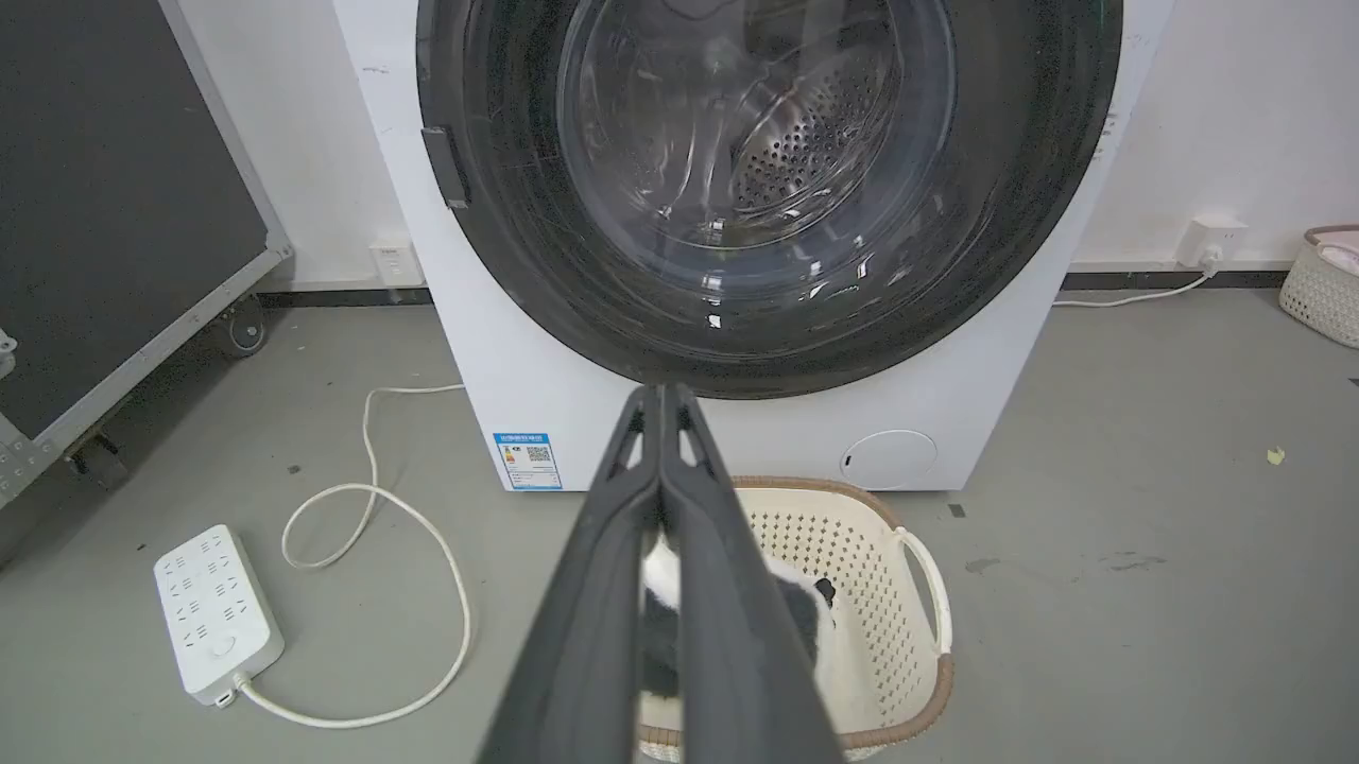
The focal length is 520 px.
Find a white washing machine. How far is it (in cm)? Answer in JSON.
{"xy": [747, 194], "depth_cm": 48.1}
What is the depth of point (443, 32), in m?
0.35
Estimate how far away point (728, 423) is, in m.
0.60
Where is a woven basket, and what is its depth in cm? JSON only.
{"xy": [823, 523], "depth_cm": 55.0}
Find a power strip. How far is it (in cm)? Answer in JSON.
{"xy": [219, 619], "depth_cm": 58.3}
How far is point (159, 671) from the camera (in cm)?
56.7
